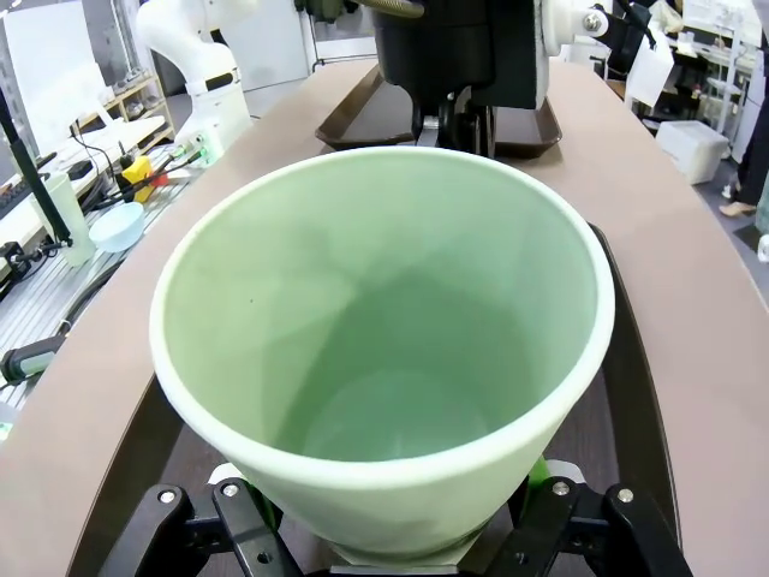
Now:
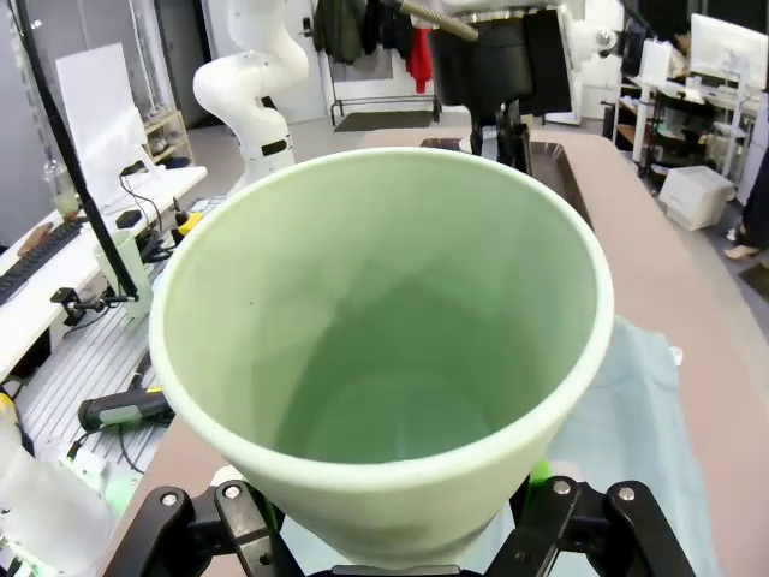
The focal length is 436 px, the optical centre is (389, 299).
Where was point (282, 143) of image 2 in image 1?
[229, 76]
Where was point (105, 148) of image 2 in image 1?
[58, 101]
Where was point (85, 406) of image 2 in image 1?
[8, 356]
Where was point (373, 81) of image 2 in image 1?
[355, 39]
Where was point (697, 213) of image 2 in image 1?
[692, 168]
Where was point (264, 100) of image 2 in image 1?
[213, 35]
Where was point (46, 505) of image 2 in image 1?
out of view
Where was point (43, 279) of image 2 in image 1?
out of view
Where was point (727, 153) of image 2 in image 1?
[722, 110]
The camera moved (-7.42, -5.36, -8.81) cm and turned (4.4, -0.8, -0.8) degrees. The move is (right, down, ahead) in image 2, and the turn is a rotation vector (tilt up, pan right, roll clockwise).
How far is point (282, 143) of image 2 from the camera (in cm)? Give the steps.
Same point in image 1: (229, 76)
Lens distortion: too large to triangulate
Depth ≈ 87.8 cm
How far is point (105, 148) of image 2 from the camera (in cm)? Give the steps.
Same point in image 1: (58, 101)
Lens distortion: too large to triangulate
Depth ≈ 88.3 cm
